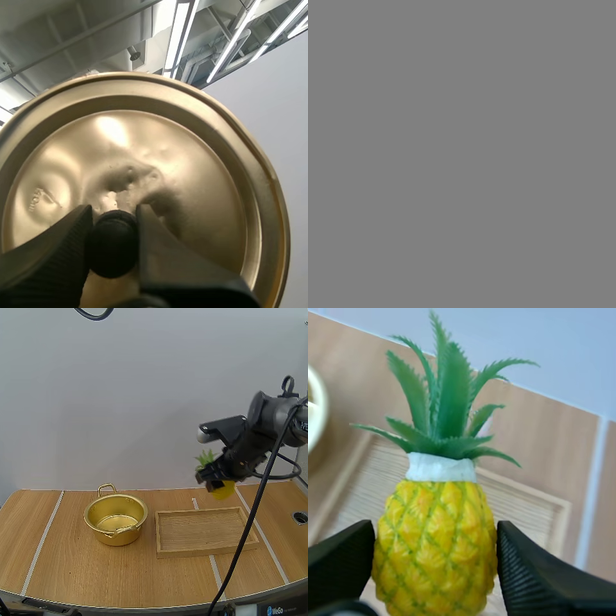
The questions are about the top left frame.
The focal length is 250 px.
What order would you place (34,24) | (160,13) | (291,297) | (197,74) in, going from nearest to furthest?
1. (291,297)
2. (34,24)
3. (160,13)
4. (197,74)

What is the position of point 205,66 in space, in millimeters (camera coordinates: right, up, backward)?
(430, 735, -2109)

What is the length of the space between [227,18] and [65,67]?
1292mm

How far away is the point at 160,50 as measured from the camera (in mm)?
1764

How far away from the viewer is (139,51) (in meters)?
1.548

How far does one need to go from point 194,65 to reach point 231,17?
16.72 inches

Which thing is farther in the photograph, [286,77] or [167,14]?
[167,14]

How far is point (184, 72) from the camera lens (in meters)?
2.046

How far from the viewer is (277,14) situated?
2.458m

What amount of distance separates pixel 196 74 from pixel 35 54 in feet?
4.456

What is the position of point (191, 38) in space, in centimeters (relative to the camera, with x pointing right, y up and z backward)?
(27.0, 83.4, -181.1)

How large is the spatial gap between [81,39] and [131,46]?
1.065 feet

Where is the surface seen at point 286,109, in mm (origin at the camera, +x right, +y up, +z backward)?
(215, 72, -414)

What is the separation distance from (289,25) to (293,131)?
233.6 centimetres

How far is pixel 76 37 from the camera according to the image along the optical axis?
1.207 metres

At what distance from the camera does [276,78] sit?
1.386 ft

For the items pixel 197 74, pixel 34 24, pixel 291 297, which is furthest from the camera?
pixel 197 74

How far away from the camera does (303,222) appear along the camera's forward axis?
395 mm

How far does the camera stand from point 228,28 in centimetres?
192.9

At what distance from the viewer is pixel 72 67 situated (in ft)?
4.507

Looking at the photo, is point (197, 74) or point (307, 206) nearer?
point (307, 206)

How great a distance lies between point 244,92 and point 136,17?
1049mm

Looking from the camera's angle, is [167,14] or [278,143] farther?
[167,14]
